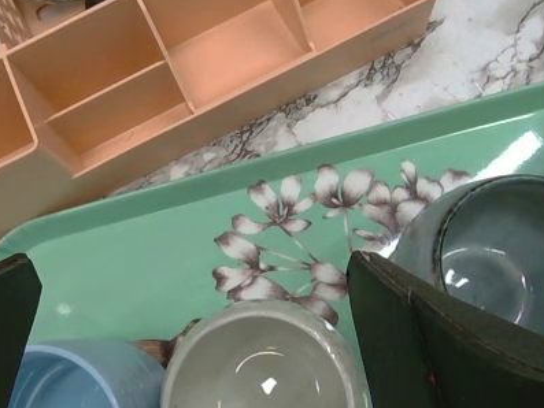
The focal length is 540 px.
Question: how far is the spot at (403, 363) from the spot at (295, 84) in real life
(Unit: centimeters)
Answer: 25.0 cm

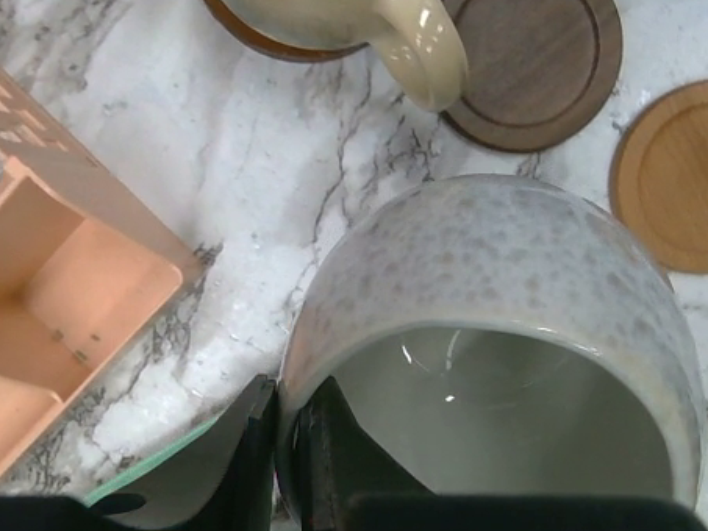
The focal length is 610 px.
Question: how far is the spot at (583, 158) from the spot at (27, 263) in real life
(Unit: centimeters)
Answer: 26.9 cm

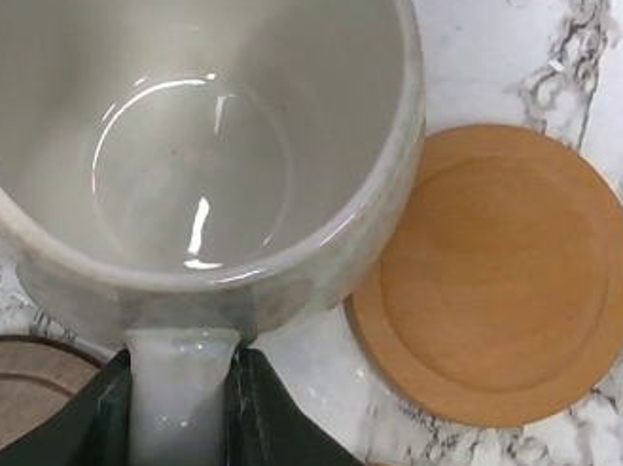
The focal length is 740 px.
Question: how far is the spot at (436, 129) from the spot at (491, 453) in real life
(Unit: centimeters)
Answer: 10.0 cm

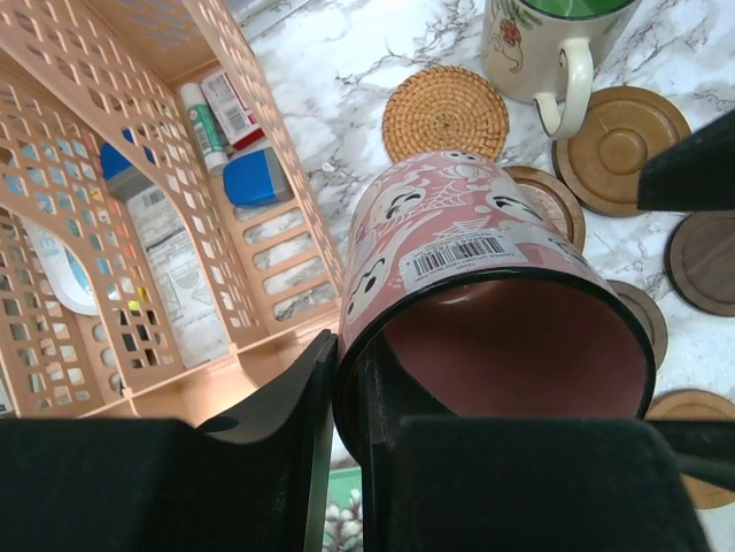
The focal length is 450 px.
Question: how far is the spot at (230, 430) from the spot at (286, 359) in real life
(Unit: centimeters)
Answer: 32.0 cm

